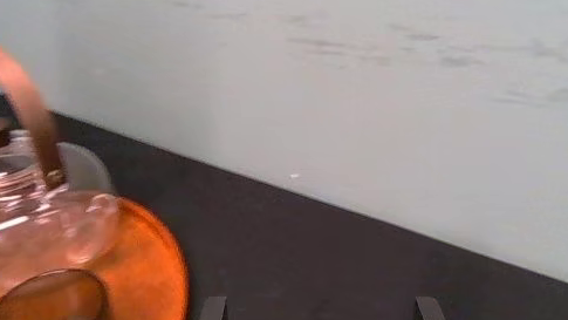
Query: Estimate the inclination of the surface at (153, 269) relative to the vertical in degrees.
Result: Around 89 deg
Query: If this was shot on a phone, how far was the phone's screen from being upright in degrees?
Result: Around 30 deg
